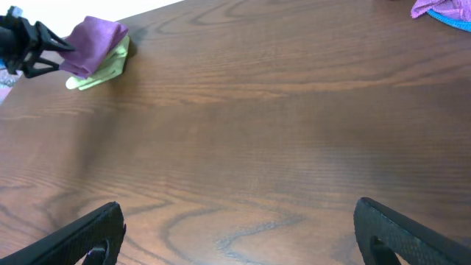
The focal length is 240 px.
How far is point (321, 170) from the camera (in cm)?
30.2
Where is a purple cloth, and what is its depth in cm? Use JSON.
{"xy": [97, 34], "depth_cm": 55.6}
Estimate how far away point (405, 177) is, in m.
0.264
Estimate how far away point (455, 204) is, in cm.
23.7
